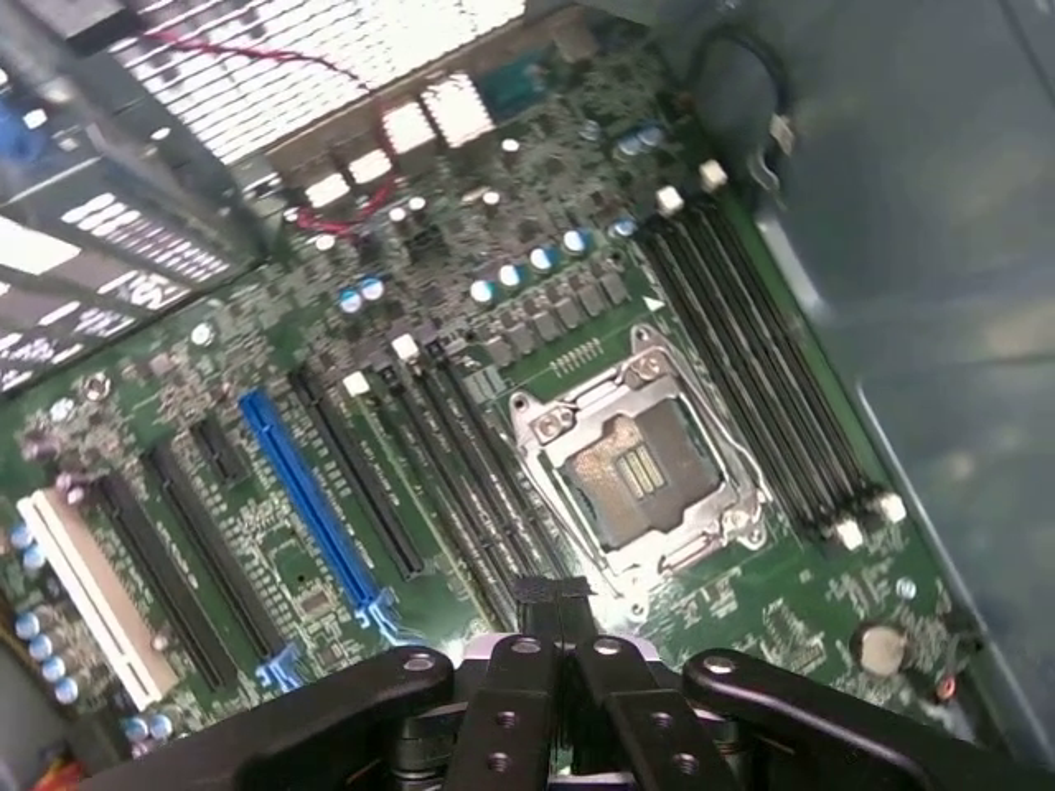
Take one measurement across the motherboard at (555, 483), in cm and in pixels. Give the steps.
Real span ≈ 30.5 cm
Endpoints: (122, 714), (814, 346)
Span in pixels = √((814 - 122)² + (714 - 346)²) = 784 px
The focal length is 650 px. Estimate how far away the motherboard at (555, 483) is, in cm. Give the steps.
Depth = focal length × real span / span in pixels = 650 × 30.5 / 784 = 25.3 cm
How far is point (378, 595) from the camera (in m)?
0.24
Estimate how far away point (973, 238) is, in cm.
17.1
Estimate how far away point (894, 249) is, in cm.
20.4
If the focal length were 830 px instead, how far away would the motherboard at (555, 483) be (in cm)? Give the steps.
Depth = focal length × real span / span in pixels = 830 × 30.5 / 784 = 32.3 cm
